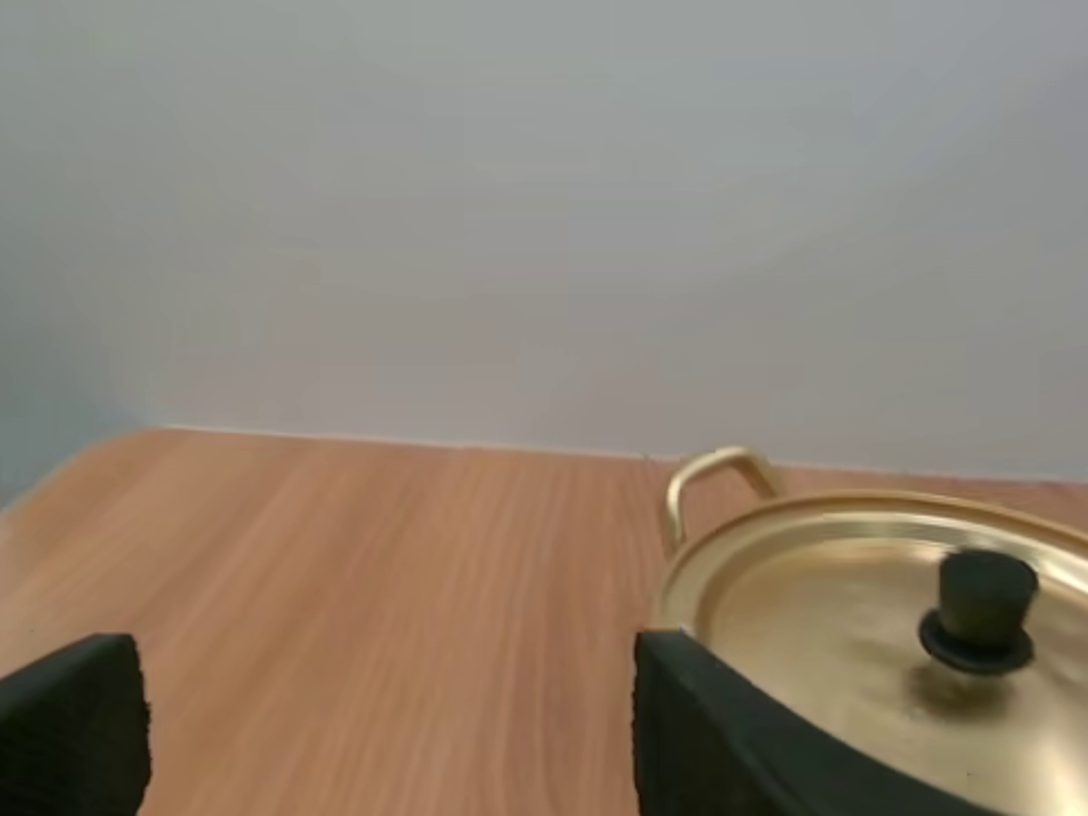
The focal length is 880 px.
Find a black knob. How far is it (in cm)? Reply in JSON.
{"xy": [981, 608], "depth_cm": 21.8}
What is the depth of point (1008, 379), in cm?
43.9
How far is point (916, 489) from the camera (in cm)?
45.8
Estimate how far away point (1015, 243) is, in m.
0.41
